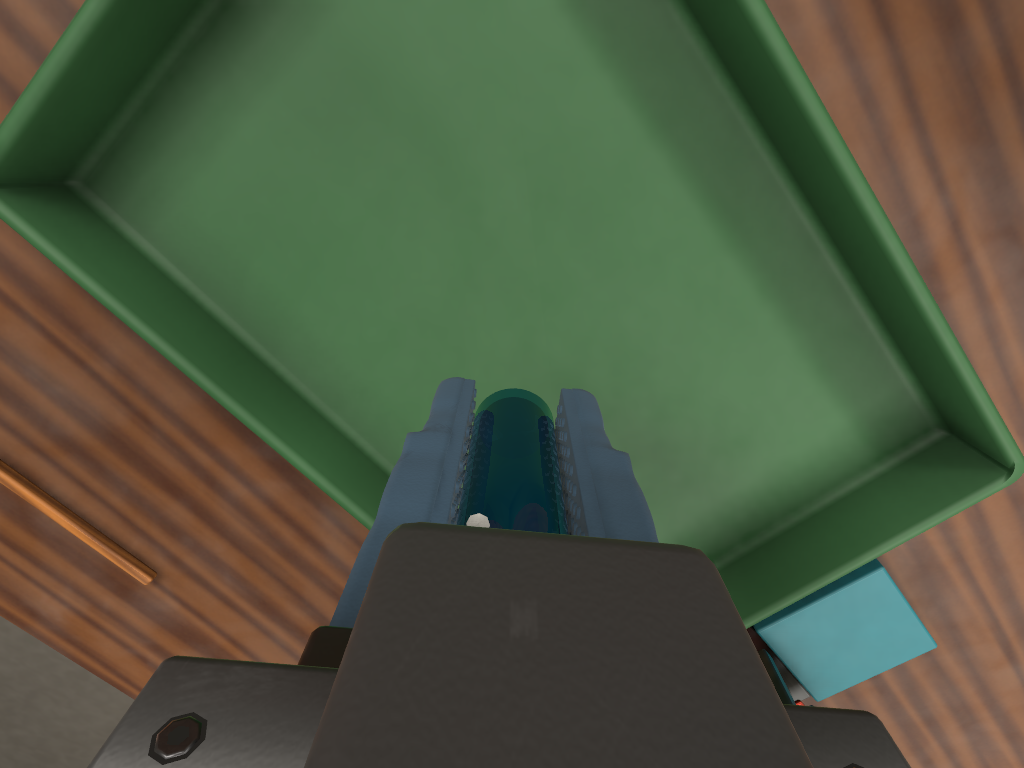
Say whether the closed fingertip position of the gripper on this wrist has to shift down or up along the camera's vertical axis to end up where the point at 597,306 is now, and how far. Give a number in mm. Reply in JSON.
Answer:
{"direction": "up", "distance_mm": 48}

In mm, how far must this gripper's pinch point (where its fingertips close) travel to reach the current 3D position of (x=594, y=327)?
126

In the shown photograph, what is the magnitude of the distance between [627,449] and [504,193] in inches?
6.25

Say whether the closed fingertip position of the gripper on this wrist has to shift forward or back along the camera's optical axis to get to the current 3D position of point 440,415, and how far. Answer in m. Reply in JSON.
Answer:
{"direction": "back", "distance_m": 0.029}

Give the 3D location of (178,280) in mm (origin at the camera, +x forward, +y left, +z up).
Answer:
(272, 172, 53)

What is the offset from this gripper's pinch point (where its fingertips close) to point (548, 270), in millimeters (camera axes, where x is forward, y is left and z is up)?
(101, -17, 65)

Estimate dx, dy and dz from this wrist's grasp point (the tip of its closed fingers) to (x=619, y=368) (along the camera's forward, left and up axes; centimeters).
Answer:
(12.1, -5.8, 1.6)

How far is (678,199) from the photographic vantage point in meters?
0.255

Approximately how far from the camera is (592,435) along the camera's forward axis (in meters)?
0.136

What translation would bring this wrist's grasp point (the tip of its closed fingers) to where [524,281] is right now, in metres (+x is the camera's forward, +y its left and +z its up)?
(0.103, -0.005, 0.060)

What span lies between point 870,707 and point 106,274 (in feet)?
1.886

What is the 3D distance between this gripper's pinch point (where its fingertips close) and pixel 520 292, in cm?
11.9

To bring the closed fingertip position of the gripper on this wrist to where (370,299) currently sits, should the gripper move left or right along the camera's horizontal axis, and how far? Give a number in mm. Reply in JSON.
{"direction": "left", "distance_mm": 75}

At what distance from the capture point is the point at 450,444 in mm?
126

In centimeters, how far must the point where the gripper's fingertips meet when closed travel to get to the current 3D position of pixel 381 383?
14.7

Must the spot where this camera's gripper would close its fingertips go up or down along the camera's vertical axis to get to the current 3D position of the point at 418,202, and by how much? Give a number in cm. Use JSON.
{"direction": "up", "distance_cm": 9.6}

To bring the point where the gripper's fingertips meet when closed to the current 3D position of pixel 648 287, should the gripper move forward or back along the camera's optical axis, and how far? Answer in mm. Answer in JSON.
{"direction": "forward", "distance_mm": 103}

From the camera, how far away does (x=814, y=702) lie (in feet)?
1.331

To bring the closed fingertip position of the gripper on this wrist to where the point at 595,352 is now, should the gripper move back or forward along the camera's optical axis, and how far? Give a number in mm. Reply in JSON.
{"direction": "forward", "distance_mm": 118}
